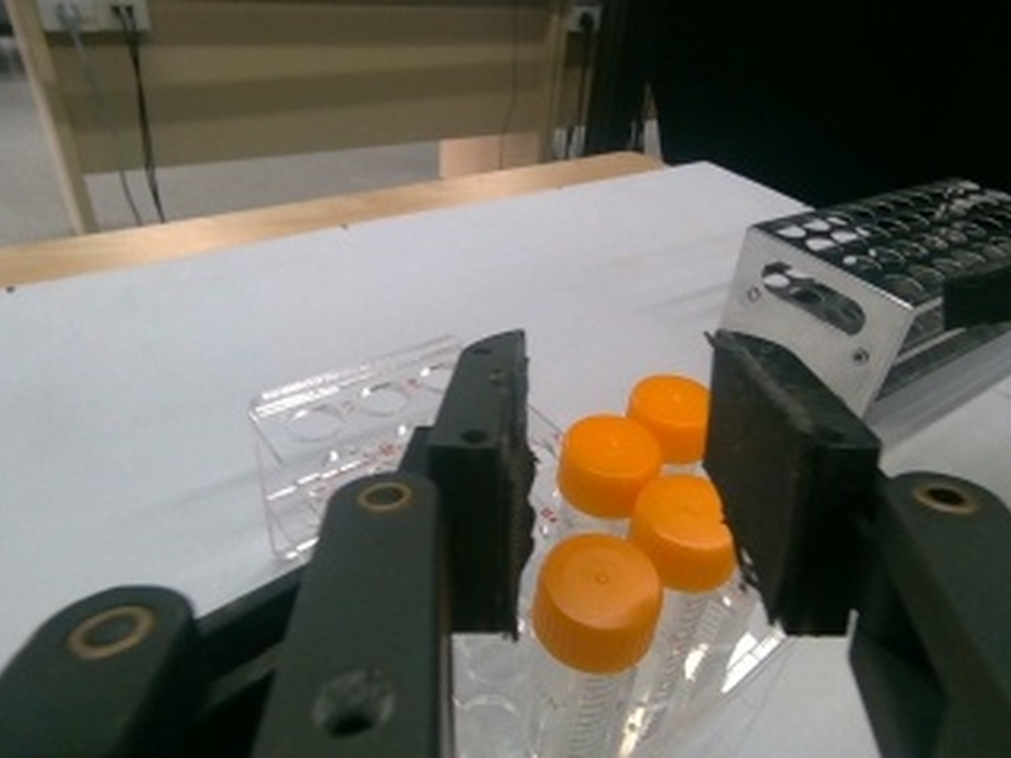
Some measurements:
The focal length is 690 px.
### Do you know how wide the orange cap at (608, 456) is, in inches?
About 0.7 in across.

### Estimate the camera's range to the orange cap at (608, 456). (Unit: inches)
5.4 in.

